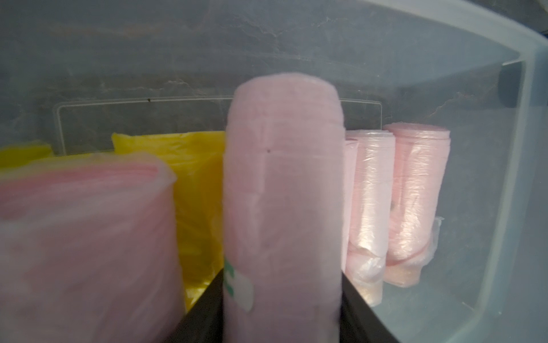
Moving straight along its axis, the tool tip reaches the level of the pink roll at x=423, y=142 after 3 inches.
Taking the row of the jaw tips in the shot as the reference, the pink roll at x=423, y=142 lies above it.
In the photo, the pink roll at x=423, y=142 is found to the right of the gripper.
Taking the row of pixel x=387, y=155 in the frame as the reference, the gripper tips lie below it.
